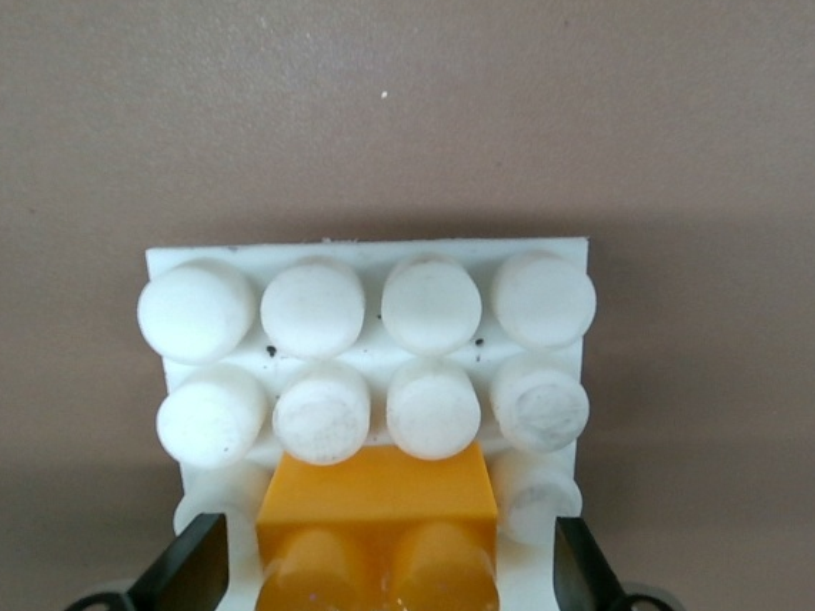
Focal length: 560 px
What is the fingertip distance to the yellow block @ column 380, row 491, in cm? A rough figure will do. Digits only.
2
